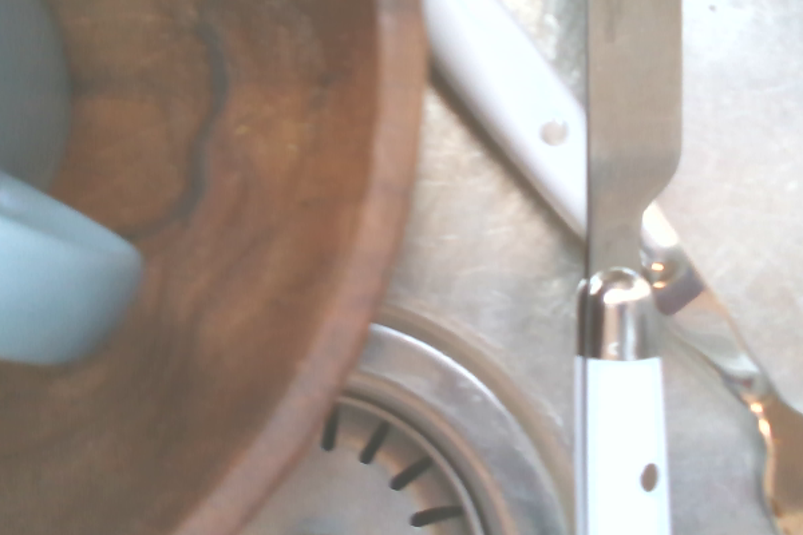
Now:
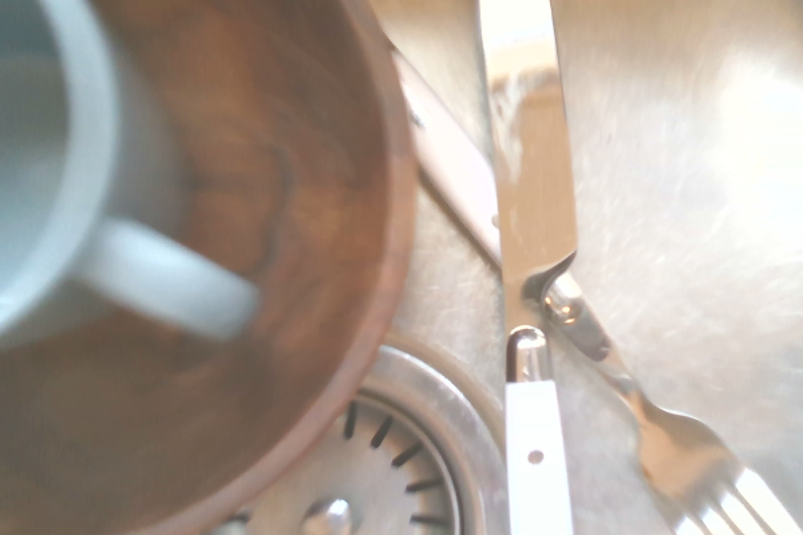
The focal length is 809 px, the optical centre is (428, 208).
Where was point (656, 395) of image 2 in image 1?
[787, 389]
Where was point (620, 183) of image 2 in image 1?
[729, 74]
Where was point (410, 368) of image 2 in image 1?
[418, 357]
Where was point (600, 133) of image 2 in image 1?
out of view
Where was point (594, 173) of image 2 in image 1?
[690, 58]
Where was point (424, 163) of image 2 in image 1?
[436, 46]
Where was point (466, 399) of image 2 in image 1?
[499, 401]
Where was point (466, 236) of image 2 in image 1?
[498, 158]
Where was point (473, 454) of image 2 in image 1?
[513, 480]
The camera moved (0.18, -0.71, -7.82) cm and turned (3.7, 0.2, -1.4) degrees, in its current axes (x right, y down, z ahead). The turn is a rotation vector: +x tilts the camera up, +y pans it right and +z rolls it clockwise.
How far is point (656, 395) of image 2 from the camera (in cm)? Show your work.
In image 1: (787, 389)
Lens distortion: small
Without the rotation = (787, 389) rotated by (-3.7, -0.2, 1.4) degrees = (785, 453)
Parallax in x = 785 - 656 = 129 px
Pixels from centre = 785 - 428 = 357 px
Depth = (focal length × move right - pixels from centre × move ahead) / parallax = (809 × 0.18 - 357 × (-7.82)) / 129 = (145.62 - (-2791.74)) / 129 = 2937.36 / 129 = 22.8 cm
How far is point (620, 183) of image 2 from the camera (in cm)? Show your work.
In image 1: (729, 74)
Lens distortion: small
Without the rotation = (729, 74) rotated by (-3.7, -0.2, 1.4) degrees = (726, 135)
Parallax in x = 726 - 620 = 106 px
Pixels from centre = 726 - 428 = 298 px
Depth = (focal length × move right - pixels from centre × move ahead) / parallax = (809 × 0.18 - 298 × (-7.82)) / 106 = (145.62 - (-2330.36)) / 106 = 2475.98 / 106 = 23.4 cm
